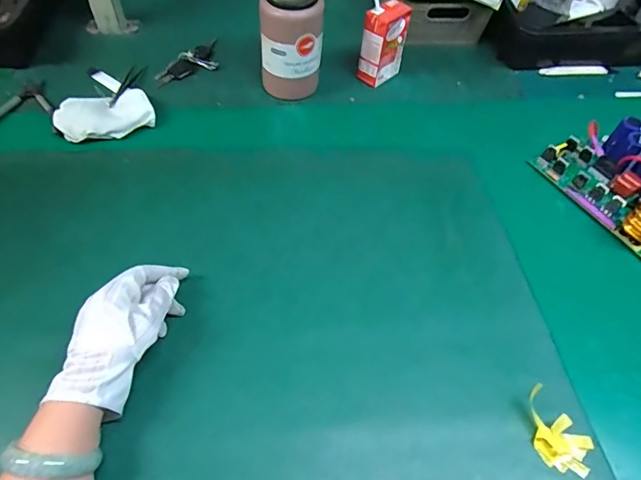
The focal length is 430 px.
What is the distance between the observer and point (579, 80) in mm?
744

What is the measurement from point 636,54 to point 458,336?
0.67 meters

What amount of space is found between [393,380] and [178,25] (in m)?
0.84

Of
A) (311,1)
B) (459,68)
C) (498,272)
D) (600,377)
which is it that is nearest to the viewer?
(600,377)

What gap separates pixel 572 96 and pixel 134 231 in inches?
27.15

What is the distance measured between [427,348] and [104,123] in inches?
19.73

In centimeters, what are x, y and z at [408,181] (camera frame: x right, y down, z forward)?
(11.8, -8.0, 59.5)

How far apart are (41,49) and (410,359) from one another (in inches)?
28.17

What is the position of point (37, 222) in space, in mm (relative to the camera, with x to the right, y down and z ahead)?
(-335, -21, 497)

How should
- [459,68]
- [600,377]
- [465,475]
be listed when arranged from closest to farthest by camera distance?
[465,475]
[600,377]
[459,68]

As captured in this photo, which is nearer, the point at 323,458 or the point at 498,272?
the point at 323,458

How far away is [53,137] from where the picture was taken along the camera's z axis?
1.867ft

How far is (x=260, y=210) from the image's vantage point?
1.788ft

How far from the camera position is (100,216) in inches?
20.42

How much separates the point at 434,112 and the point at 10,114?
0.62 m

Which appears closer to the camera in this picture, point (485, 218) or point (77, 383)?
point (77, 383)

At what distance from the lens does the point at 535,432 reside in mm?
403

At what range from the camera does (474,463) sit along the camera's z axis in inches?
15.17

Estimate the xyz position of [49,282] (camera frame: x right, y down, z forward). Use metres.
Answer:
(-0.295, 0.046, 0.457)

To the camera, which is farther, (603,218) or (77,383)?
(603,218)

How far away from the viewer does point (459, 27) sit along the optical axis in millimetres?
752

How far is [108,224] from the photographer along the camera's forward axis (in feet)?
1.69

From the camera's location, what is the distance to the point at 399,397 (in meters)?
0.42
